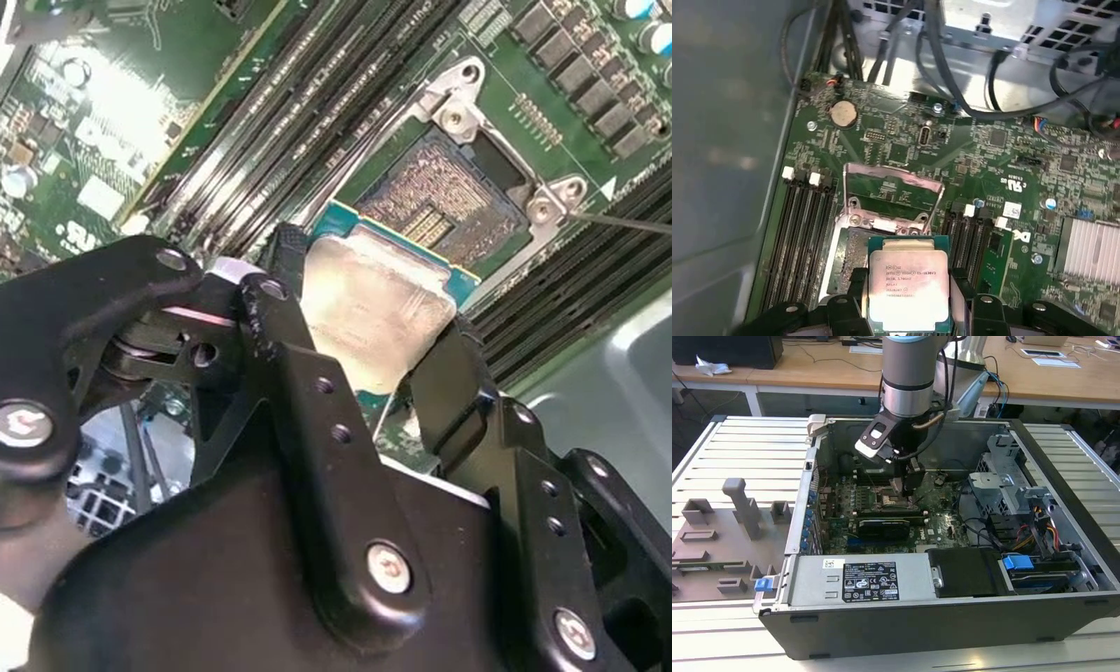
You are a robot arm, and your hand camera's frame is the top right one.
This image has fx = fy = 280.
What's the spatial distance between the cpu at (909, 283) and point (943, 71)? 4.9 inches
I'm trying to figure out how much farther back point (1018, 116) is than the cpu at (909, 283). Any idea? 2.7 inches
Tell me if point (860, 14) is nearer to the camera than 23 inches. yes
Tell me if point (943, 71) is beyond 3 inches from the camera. yes
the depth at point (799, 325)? 3.9 inches
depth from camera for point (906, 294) 5.9 inches
